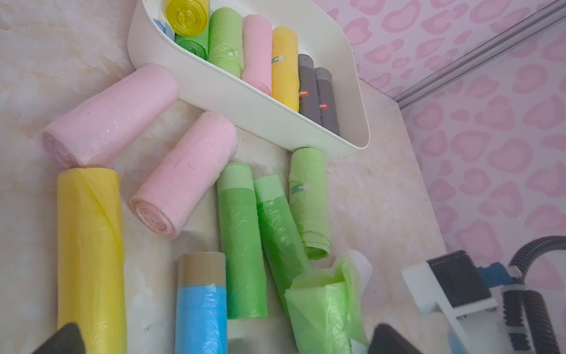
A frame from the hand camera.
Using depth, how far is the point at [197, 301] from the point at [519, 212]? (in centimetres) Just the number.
72.6
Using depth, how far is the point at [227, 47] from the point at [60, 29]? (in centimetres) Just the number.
18.2
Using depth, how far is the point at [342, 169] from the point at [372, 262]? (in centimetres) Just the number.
14.8
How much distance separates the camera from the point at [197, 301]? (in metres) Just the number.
0.234
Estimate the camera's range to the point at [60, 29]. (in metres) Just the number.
0.260
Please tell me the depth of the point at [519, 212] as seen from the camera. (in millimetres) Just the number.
714
